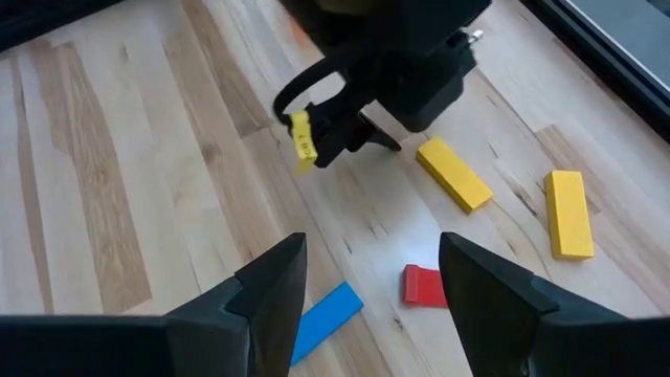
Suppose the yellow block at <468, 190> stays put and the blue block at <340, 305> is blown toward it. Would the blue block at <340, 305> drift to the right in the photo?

Yes

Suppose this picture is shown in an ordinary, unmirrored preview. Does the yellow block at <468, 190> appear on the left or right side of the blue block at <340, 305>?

Right

